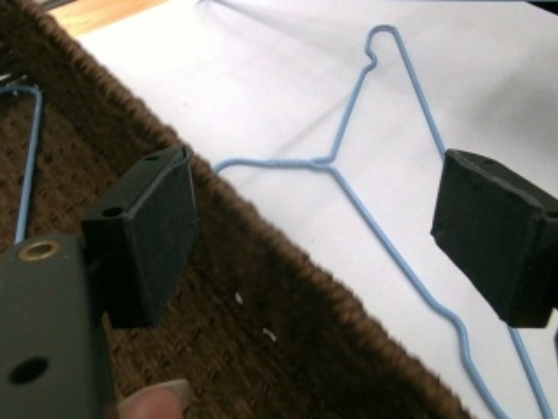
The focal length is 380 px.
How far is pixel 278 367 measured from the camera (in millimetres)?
215

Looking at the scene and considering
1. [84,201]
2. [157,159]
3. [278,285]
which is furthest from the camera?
[84,201]

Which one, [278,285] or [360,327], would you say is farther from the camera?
[278,285]

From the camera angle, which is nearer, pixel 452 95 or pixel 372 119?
pixel 372 119

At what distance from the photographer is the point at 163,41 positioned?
384mm

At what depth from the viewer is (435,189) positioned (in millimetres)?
298

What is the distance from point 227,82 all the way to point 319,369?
10.72 inches

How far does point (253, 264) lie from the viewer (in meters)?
0.156

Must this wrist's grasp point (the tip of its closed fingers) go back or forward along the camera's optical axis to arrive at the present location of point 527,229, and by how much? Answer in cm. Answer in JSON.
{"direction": "back", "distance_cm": 3.0}

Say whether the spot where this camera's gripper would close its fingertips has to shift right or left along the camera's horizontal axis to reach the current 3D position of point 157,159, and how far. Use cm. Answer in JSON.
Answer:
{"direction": "left", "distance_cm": 4.1}

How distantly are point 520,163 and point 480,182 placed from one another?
0.918ft

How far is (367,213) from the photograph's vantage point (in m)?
0.278

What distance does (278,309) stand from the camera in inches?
6.63

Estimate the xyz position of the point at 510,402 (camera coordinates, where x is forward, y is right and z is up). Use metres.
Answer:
(0.213, 0.135, -0.112)

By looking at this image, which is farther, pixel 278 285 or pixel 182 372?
pixel 182 372

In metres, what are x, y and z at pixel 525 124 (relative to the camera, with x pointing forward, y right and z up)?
(0.347, 0.234, 0.080)

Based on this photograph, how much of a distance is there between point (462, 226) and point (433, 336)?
0.159 m

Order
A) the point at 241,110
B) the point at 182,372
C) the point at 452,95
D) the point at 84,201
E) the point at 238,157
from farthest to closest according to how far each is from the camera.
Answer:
the point at 452,95 → the point at 241,110 → the point at 238,157 → the point at 84,201 → the point at 182,372

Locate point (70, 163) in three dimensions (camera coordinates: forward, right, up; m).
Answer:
(0.288, -0.155, 0.035)

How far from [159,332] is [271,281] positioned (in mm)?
107

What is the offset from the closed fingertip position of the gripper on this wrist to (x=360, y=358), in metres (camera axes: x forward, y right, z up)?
(0.017, 0.018, -0.054)

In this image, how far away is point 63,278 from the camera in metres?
0.067

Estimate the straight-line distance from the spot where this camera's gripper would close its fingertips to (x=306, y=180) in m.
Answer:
0.189

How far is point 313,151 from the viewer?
314mm

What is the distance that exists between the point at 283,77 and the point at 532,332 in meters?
0.290

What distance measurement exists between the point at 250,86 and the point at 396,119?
138mm

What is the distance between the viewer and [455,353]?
22.8 centimetres
